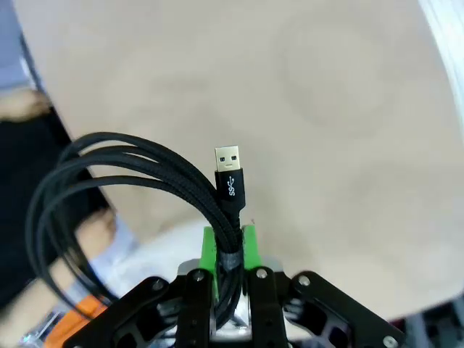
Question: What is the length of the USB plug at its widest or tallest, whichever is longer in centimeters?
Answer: 4.4 cm

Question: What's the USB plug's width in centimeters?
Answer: 1.4 cm

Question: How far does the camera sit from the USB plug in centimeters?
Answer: 13.3 cm

